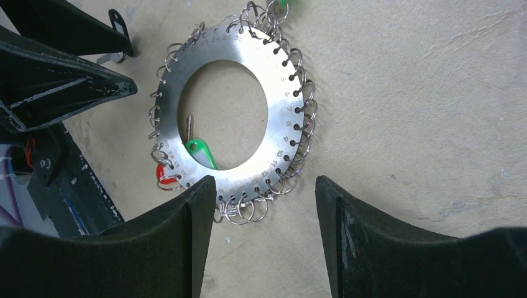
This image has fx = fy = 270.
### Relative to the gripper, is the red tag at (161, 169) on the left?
Yes

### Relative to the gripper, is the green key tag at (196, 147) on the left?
Yes

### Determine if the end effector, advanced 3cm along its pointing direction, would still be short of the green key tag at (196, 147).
Yes

